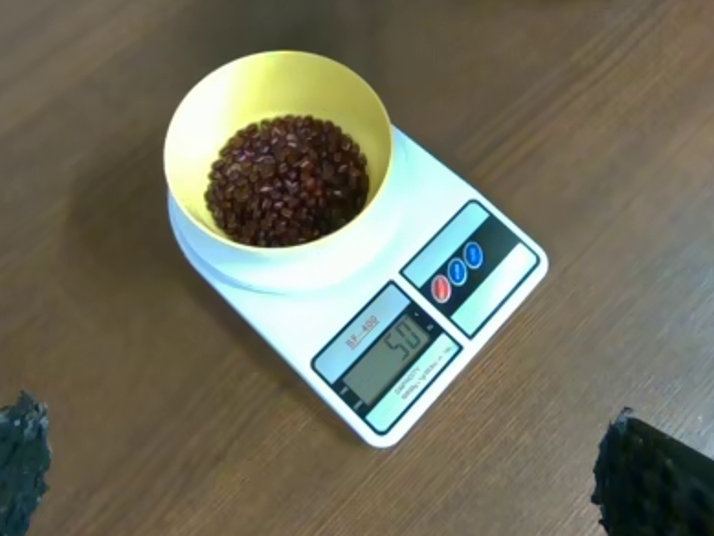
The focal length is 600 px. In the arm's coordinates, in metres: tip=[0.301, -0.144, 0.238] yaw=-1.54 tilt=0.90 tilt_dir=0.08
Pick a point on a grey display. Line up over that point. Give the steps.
Grey display: at (386, 353)
Spot straight below the gripper: (355, 494)
Offset right in the picture ≈ 0.018 m
Offset up in the picture ≈ 0.071 m
Picture right, in the arm's axes = (cos(yaw), sin(yaw)) = (cos(-1.54), sin(-1.54)) = (0.031, -1.000)
Picture up, in the arm's axes = (-sin(yaw), cos(yaw)) = (1.000, 0.031)
Move = offset right × picture right + offset up × picture up = 0.018 × (0.031, -1.000) + 0.071 × (1.000, 0.031) = (0.072, -0.016) m
Goal = tip + move = (0.301, -0.144) + (0.072, -0.016) = (0.373, -0.160) m
Length of the move = √(0.072² + (-0.016)²) = 0.074 m
Lined up before moving (within 0.02 m)? 0.074 ≥ 0.02, so no
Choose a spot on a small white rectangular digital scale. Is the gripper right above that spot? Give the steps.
Small white rectangular digital scale: at (426, 178)
Spot straight below the gripper: (355, 494)
Offset right in the picture ≈ 0.046 m
Offset up in the picture ≈ 0.179 m
Picture right, in the arm's axes = (cos(yaw), sin(yaw)) = (cos(-1.54), sin(-1.54)) = (0.031, -1.000)
Picture up, in the arm's axes = (-sin(yaw), cos(yaw)) = (1.000, 0.031)
Move = offset right × picture right + offset up × picture up = 0.046 × (0.031, -1.000) + 0.179 × (1.000, 0.031) = (0.180, -0.040) m
Goal = tip + move = (0.301, -0.144) + (0.180, -0.040) = (0.481, -0.184) m
Length of the move = √(0.180² + (-0.040)²) = 0.184 m
Lined up (within 0.02 m)? 0.184 ≥ 0.02, so no
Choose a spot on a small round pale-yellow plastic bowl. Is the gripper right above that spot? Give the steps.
Small round pale-yellow plastic bowl: at (188, 142)
Spot straight below the gripper: (355, 494)
Offset right in the picture ≈ -0.089 m
Offset up in the picture ≈ 0.175 m
Picture right, in the arm's axes = (cos(yaw), sin(yaw)) = (cos(-1.54), sin(-1.54)) = (0.031, -1.000)
Picture up, in the arm's axes = (-sin(yaw), cos(yaw)) = (1.000, 0.031)
Move = offset right × picture right + offset up × picture up = -0.089 × (0.031, -1.000) + 0.175 × (1.000, 0.031) = (0.172, 0.094) m
Goal = tip + move = (0.301, -0.144) + (0.172, 0.094) = (0.473, -0.050) m
Length of the move = √(0.172² + 0.094²) = 0.196 m
Lined up (within 0.02 m)? 0.196 ≥ 0.02, so no
